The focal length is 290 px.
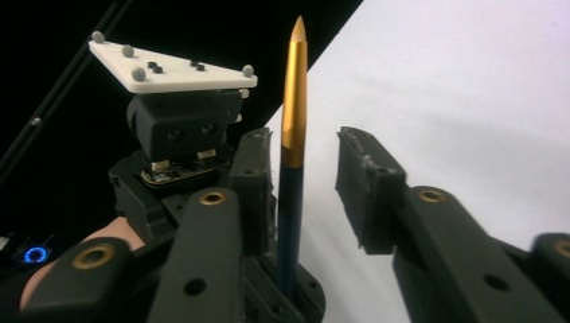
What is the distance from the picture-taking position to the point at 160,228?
0.452 feet

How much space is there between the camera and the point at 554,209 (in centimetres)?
13.9

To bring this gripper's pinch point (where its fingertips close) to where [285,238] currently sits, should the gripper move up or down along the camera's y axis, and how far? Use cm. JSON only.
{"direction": "down", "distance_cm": 2.1}

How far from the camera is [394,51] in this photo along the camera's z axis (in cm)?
31.5

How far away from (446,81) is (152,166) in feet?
0.752

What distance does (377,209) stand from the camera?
0.079 m

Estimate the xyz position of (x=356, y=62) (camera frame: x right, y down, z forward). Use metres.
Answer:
(0.090, -0.123, 0.363)

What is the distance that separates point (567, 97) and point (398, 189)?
16.0 centimetres

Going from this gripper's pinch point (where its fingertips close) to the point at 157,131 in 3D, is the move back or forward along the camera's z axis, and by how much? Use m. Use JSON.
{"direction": "forward", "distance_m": 0.039}

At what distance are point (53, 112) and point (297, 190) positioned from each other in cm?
100.4

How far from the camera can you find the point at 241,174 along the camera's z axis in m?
0.079

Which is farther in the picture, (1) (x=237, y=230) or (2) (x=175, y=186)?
(2) (x=175, y=186)

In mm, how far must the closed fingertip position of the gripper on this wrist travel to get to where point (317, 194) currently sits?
171

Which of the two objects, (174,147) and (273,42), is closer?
(174,147)

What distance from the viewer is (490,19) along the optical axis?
238 mm

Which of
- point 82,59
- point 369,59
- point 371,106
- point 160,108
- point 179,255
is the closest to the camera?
point 179,255

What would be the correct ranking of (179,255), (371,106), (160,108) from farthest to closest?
(371,106)
(160,108)
(179,255)

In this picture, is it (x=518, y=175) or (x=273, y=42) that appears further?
(x=273, y=42)

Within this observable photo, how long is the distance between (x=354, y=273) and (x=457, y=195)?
0.085 m

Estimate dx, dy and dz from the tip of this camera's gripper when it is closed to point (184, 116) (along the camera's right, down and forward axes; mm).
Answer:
(-63, -31, 45)

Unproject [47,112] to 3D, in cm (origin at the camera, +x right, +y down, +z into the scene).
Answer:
(-67.9, -14.0, 83.1)

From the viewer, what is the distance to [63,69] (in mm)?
818

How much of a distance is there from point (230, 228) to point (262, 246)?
0.031 m

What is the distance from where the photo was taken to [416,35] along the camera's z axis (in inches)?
11.88

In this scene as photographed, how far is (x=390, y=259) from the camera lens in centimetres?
18.8

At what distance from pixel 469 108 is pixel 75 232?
1.165m

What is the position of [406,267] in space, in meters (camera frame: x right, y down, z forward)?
(0.031, 0.027, 0.073)
